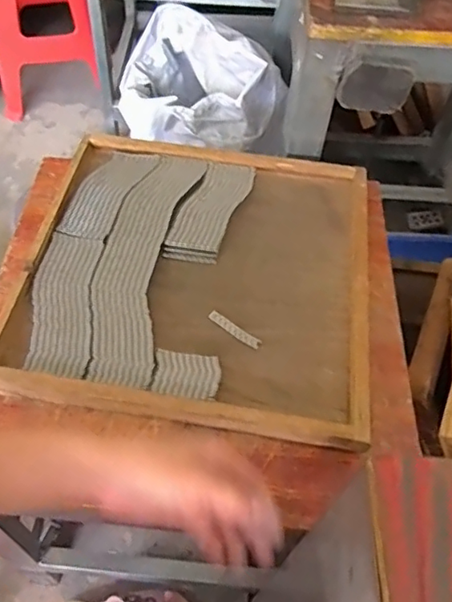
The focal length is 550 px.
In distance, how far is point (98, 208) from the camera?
2.318 ft

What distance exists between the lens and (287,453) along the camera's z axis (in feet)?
1.861

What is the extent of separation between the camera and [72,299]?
62.0 cm

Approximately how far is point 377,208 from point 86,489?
0.573 meters

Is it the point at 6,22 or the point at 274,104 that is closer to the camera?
the point at 274,104

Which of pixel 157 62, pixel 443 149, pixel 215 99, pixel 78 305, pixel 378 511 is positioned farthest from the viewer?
pixel 443 149

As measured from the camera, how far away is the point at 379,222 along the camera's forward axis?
0.752m

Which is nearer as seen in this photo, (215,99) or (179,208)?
(179,208)

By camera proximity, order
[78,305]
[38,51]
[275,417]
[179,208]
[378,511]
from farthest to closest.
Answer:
[38,51]
[179,208]
[78,305]
[275,417]
[378,511]

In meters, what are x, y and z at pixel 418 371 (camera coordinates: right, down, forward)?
(0.250, 0.092, 0.731)

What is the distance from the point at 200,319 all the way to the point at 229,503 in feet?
0.969

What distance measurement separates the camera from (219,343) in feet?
2.010

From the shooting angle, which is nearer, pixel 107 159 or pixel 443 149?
pixel 107 159

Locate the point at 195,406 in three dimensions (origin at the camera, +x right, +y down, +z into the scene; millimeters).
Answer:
(-31, 105, 546)

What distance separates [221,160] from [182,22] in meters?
0.537

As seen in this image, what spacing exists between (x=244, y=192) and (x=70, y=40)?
1.098 metres

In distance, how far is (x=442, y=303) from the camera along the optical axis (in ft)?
2.641

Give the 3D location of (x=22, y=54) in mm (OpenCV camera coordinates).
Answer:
(-591, -720, 1568)

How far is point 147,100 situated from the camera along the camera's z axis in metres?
1.070

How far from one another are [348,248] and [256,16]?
55.23 inches

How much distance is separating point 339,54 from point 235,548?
1.849 feet

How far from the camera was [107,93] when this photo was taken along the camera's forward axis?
1.419m

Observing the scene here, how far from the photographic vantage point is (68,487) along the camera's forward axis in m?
0.351
